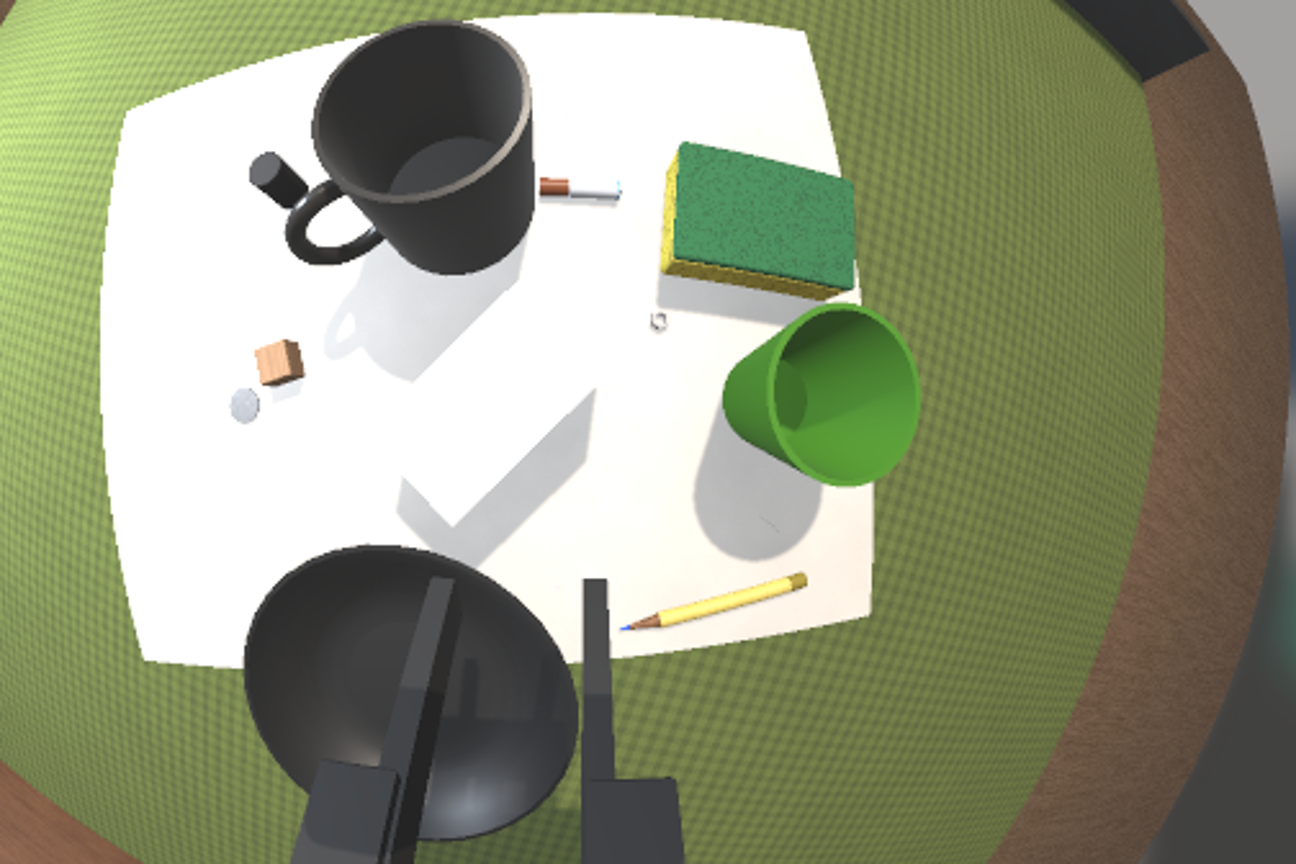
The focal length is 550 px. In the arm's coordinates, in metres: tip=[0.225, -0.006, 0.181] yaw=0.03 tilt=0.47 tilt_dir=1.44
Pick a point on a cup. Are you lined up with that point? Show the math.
Cup: pixel (829, 394)
Spot straight below the gripper: (532, 505)
Error right in the image ≈ 0.159 m
Error up in the image ≈ 0.058 m
Image right, in the arm's axes = (cos(yaw), sin(yaw)) = (cos(0.03), sin(0.03)) = (1.000, 0.030)
Image up, in the arm's axes = (-sin(yaw), cos(yaw)) = (-0.030, 1.000)
Move = error right × image right + error up × image up = 0.159 × (1.000, 0.030) + 0.058 × (-0.030, 1.000) = (0.157, 0.063) m
Target = tip + move = (0.225, -0.006) + (0.157, 0.063) = (0.382, 0.057) m
Distance to move = √(0.157² + 0.063²) = 0.169 m
Lined up (within 0.02 m)? 0.169 ≥ 0.02, so no
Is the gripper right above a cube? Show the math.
Cube: pixel (279, 363)
Spot straight below the gripper: (532, 505)
Error right in the image ≈ -0.135 m
Error up in the image ≈ 0.081 m
Image right, in the arm's axes = (cos(yaw), sin(yaw)) = (cos(0.03), sin(0.03)) = (1.000, 0.030)
Image up, in the arm's axes = (-sin(yaw), cos(yaw)) = (-0.030, 1.000)
Move = error right × image right + error up × image up = -0.135 × (1.000, 0.030) + 0.081 × (-0.030, 1.000) = (-0.137, 0.077) m
Target = tip + move = (0.225, -0.006) + (-0.137, 0.077) = (0.088, 0.071) m
Distance to move = √((-0.137)² + 0.077²) = 0.157 m
Lined up (within 0.02 m)? 0.157 ≥ 0.02, so no
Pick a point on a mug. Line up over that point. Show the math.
Mug: pixel (423, 140)
Spot straight below the gripper: (532, 505)
Error right in the image ≈ -0.059 m
Error up in the image ≈ 0.205 m
Image right, in the arm's axes = (cos(yaw), sin(yaw)) = (cos(0.03), sin(0.03)) = (1.000, 0.030)
Image up, in the arm's axes = (-sin(yaw), cos(yaw)) = (-0.030, 1.000)
Move = error right × image right + error up × image up = -0.059 × (1.000, 0.030) + 0.205 × (-0.030, 1.000) = (-0.065, 0.203) m
Target = tip + move = (0.225, -0.006) + (-0.065, 0.203) = (0.160, 0.197) m
Distance to move = √((-0.065)² + 0.203²) = 0.213 m
Lined up to begin with (within 0.02 m)? 0.213 ≥ 0.02, so no
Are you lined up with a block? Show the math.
Block: pixel (489, 399)
Spot straight below the gripper: (532, 505)
Error right in the image ≈ -0.014 m
Error up in the image ≈ 0.055 m
Image right, in the arm's axes = (cos(yaw), sin(yaw)) = (cos(0.03), sin(0.03)) = (1.000, 0.030)
Image up, in the arm's axes = (-sin(yaw), cos(yaw)) = (-0.030, 1.000)
Move = error right × image right + error up × image up = -0.014 × (1.000, 0.030) + 0.055 × (-0.030, 1.000) = (-0.016, 0.055) m
Target = tip + move = (0.225, -0.006) + (-0.016, 0.055) = (0.209, 0.049) m
Distance to move = √((-0.016)² + 0.055²) = 0.057 m
Lined up (within 0.02 m)? 0.057 ≥ 0.02, so no
